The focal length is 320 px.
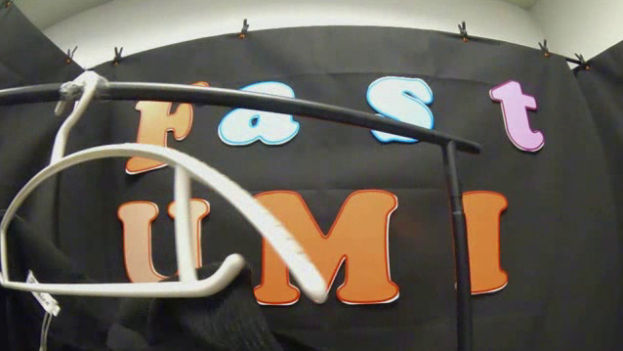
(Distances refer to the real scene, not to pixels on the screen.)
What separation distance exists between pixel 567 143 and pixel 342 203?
0.796 metres

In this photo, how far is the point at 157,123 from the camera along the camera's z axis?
0.937 metres

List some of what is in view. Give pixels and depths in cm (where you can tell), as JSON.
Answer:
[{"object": "black rail", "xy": [273, 102], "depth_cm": 27.5}, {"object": "white hanger", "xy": [137, 224]}]

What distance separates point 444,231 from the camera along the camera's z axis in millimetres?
697

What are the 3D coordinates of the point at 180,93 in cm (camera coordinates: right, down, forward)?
(-11.5, -8.4, 24.7)

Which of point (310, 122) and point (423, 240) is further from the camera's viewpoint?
point (310, 122)

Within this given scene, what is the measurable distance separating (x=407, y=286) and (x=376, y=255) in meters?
0.110

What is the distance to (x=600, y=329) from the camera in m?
0.520

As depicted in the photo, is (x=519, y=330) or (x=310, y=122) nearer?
(x=519, y=330)

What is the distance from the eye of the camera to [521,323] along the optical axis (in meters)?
0.583

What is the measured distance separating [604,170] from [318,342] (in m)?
1.095

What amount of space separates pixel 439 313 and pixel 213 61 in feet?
3.729

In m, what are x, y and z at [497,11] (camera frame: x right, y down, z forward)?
(1.051, -1.209, 1.403)

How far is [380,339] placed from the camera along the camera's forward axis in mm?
580

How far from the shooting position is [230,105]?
266 mm

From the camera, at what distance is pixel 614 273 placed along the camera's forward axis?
1.899ft

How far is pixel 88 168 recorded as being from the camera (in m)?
0.860
